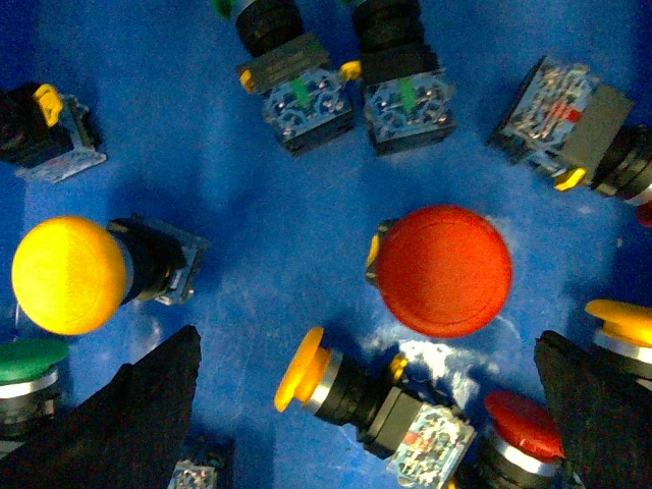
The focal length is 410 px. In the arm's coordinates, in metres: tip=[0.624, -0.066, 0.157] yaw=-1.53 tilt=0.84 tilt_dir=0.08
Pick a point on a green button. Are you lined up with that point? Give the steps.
Green button: pixel (24, 358)
Spot straight below the gripper: (350, 354)
Offset right in the image ≈ -0.142 m
Offset up in the image ≈ -0.003 m
Image right, in the arm's axes = (cos(yaw), sin(yaw)) = (cos(-1.53), sin(-1.53)) = (0.041, -0.999)
Image up, in the arm's axes = (-sin(yaw), cos(yaw)) = (0.999, 0.041)
Move = offset right × image right + offset up × image up = -0.142 × (0.041, -0.999) + (-0.003) × (0.999, 0.041) = (-0.009, 0.142) m
Target = tip + move = (0.624, -0.066) + (-0.009, 0.142) = (0.615, 0.076) m
Distance to move = √((-0.009)² + 0.142²) = 0.142 m
Lined up (within 0.02 m)? 0.142 ≥ 0.02, so no
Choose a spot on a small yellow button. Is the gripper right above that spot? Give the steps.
Small yellow button: pixel (304, 371)
Spot straight below the gripper: (350, 354)
Offset right in the image ≈ -0.018 m
Offset up in the image ≈ -0.007 m
Image right, in the arm's axes = (cos(yaw), sin(yaw)) = (cos(-1.53), sin(-1.53)) = (0.041, -0.999)
Image up, in the arm's axes = (-sin(yaw), cos(yaw)) = (0.999, 0.041)
Move = offset right × image right + offset up × image up = -0.018 × (0.041, -0.999) + (-0.007) × (0.999, 0.041) = (-0.008, 0.018) m
Target = tip + move = (0.624, -0.066) + (-0.008, 0.018) = (0.616, -0.048) m
Distance to move = √((-0.008)² + 0.018²) = 0.01970 m
Lined up (within 0.02 m)? 0.01970 < 0.02, so yes
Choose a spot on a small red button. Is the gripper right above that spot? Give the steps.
Small red button: pixel (523, 423)
Spot straight below the gripper: (350, 354)
Offset right in the image ≈ 0.067 m
Offset up in the image ≈ -0.025 m
Image right, in the arm's axes = (cos(yaw), sin(yaw)) = (cos(-1.53), sin(-1.53)) = (0.041, -0.999)
Image up, in the arm's axes = (-sin(yaw), cos(yaw)) = (0.999, 0.041)
Move = offset right × image right + offset up × image up = 0.067 × (0.041, -0.999) + (-0.025) × (0.999, 0.041) = (-0.022, -0.068) m
Target = tip + move = (0.624, -0.066) + (-0.022, -0.068) = (0.602, -0.134) m
Distance to move = √((-0.022)² + (-0.068)²) = 0.071 m
Lined up (within 0.02 m)? 0.071 ≥ 0.02, so no
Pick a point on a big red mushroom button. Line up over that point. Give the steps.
Big red mushroom button: pixel (442, 271)
Spot straight below the gripper: (350, 354)
Offset right in the image ≈ 0.024 m
Offset up in the image ≈ 0.019 m
Image right, in the arm's axes = (cos(yaw), sin(yaw)) = (cos(-1.53), sin(-1.53)) = (0.041, -0.999)
Image up, in the arm's axes = (-sin(yaw), cos(yaw)) = (0.999, 0.041)
Move = offset right × image right + offset up × image up = 0.024 × (0.041, -0.999) + 0.019 × (0.999, 0.041) = (0.020, -0.023) m
Target = tip + move = (0.624, -0.066) + (0.020, -0.023) = (0.644, -0.089) m
Distance to move = √(0.020² + (-0.023)²) = 0.030 m
Lined up before the move (within 0.02 m)? 0.030 ≥ 0.02, so no
